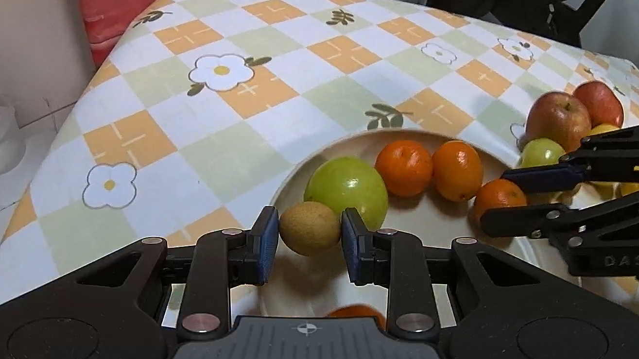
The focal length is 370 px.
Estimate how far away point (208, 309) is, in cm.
6.4
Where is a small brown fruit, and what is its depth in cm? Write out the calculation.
Location: (310, 228)
Edges: (310, 201), (310, 256)
Apparent size = 256 - 201 = 55 px
Real size ≈ 2.4 cm
Depth = focal length × real size / apparent size = 370 × 2.4 / 55 = 16.1 cm
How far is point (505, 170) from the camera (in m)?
0.23
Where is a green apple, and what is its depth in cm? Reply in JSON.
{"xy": [348, 191], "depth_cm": 17.7}
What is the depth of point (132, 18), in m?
0.64
